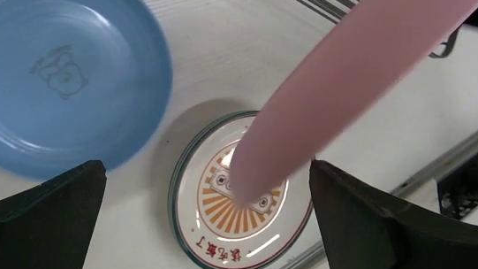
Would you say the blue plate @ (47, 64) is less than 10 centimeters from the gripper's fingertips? no
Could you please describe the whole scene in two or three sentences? A blue plate and a white plate with a dark green rim lie on a pale surface. A blurry, elongated pink object reaches in from the upper right above the white plate. Dark gripper fingers show at the lower left and lower right, and part of a dark wire-like item is visible near the top right.
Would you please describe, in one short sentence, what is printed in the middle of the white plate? It has a cartoon design with orange stripes fanning out like rays.
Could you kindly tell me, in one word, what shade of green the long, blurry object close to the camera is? Pink
